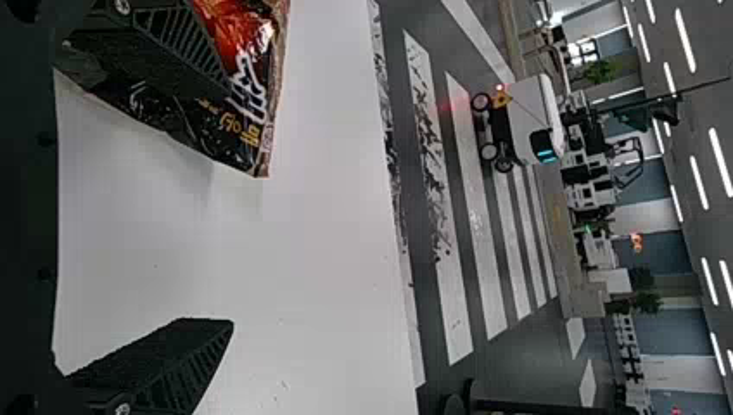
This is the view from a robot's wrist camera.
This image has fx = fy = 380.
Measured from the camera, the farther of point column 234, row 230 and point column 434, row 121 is point column 434, row 121.
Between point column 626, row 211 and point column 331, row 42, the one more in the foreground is point column 331, row 42.
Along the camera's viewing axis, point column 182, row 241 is 0.9 feet out.
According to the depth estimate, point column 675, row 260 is 33.9 feet from the camera.
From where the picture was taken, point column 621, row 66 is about 36.7 feet away.
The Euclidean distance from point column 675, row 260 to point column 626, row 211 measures 5.7 feet.
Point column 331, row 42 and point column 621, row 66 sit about 44.9 feet from each other.
